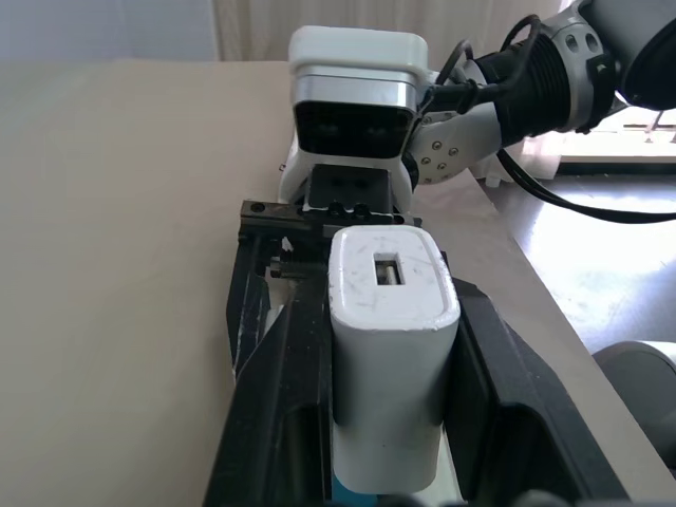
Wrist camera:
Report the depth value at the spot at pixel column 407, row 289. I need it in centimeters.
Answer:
7.5 cm
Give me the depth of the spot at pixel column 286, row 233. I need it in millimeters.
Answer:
177 mm
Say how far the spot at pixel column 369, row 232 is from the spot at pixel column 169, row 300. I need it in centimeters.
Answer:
16.2 cm
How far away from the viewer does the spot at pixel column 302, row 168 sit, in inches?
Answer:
7.4 in
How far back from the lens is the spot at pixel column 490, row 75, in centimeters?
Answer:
24.4 cm
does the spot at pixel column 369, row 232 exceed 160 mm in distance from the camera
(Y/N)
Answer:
N
